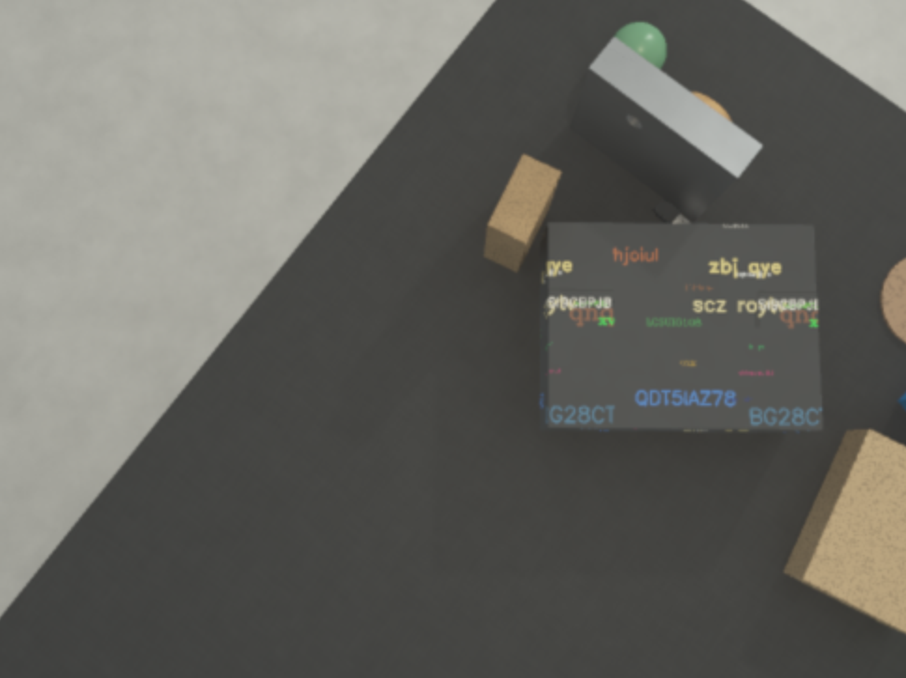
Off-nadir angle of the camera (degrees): 7
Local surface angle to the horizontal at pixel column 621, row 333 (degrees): 0
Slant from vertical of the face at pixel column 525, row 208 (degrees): 90
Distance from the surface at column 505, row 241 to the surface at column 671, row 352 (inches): 6
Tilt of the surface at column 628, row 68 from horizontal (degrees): 0
